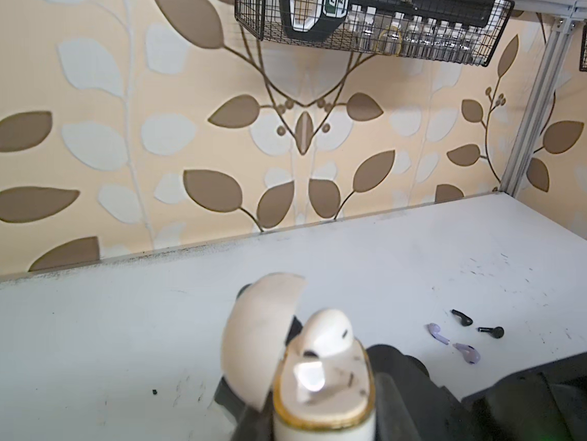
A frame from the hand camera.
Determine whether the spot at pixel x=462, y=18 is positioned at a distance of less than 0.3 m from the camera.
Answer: no
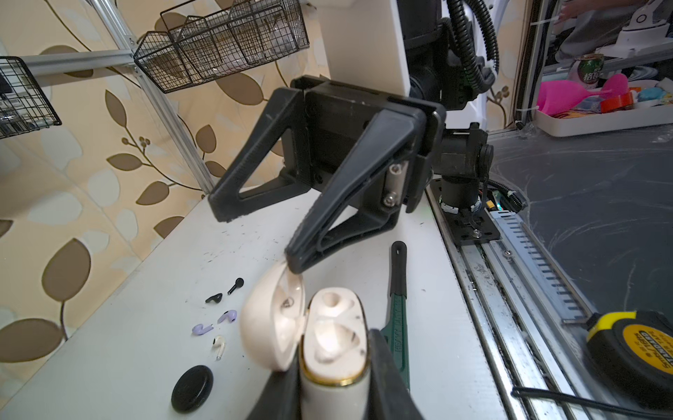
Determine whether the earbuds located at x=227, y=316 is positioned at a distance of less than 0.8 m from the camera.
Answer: yes
